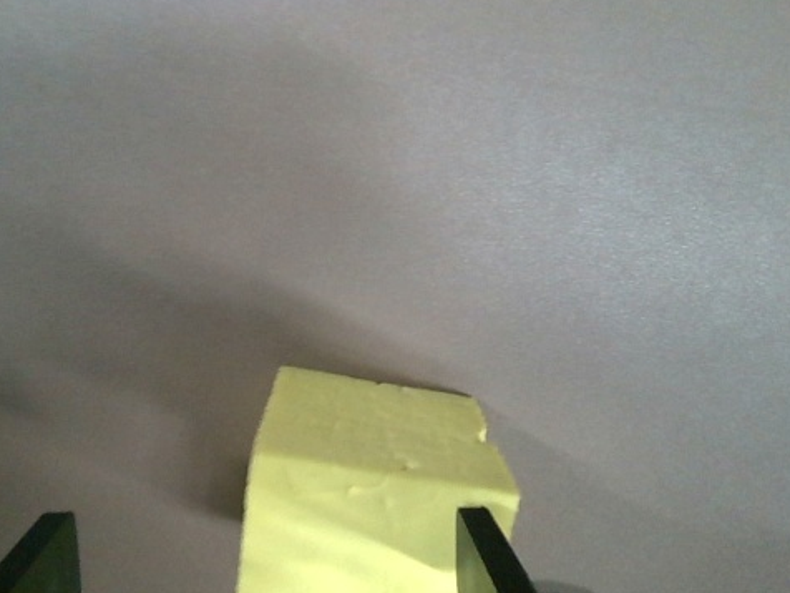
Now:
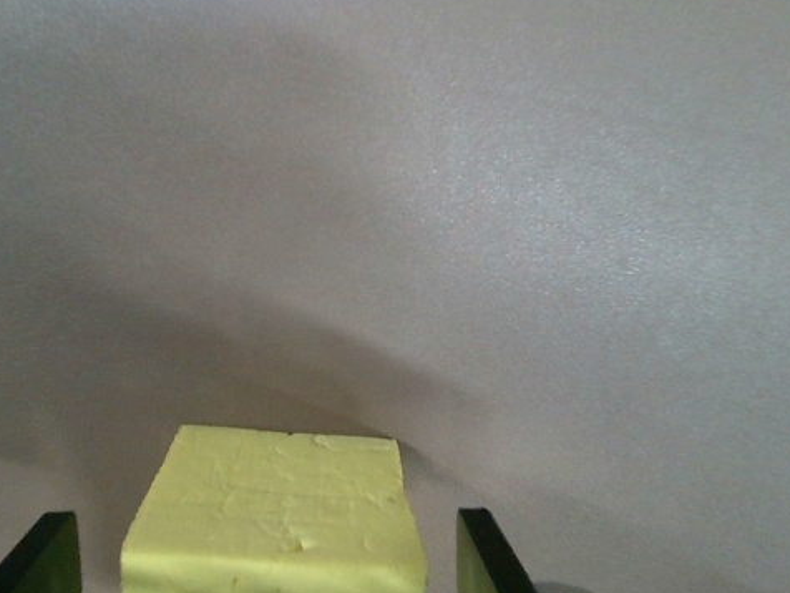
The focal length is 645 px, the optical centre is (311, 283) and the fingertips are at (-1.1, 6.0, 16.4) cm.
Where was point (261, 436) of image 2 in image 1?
[354, 382]
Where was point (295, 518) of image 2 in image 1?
[397, 446]
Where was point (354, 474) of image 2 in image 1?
[442, 419]
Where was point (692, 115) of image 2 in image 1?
[744, 101]
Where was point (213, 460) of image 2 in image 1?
[316, 396]
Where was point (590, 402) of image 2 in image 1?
[648, 367]
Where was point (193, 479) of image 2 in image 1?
[302, 407]
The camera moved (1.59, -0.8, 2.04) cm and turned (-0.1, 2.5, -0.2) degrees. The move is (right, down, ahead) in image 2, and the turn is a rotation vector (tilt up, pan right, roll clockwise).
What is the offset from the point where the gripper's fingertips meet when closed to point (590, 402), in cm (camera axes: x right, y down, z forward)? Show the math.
Match in image 1: (648, 367)
Lens distortion: small
With the camera's turn undone = (648, 367) rotated by (0.1, -2.5, 0.2) degrees = (613, 365)
Shift in y = 365 - 402 = -37 px
Pixels from centre = 365 - 283 = 82 px
Depth = (focal length * move down - pixels from centre * move ahead) / shift = (645 * (-0.8) - 82 * 2.04) / (-37) = (-516 - 167.28) / (-37) = -683.28 / (-37) = 18.5 cm
Right of the camera = (x - centre x) * depth / focal length = (590 - 311) * 18.5 / 645 = 8.0 cm
Down from the camera = (y - centre y) * depth / focal length = (402 - 283) * 18.5 / 645 = 3.4 cm
From the fingertips = (right, down, depth) - fingertips = (8.0, 3.4, 18.5) - (-1.1, 6.0, 16.4) = (9.1, -2.6, 2.1) cm
Would the fingertips close on that exact spot? no
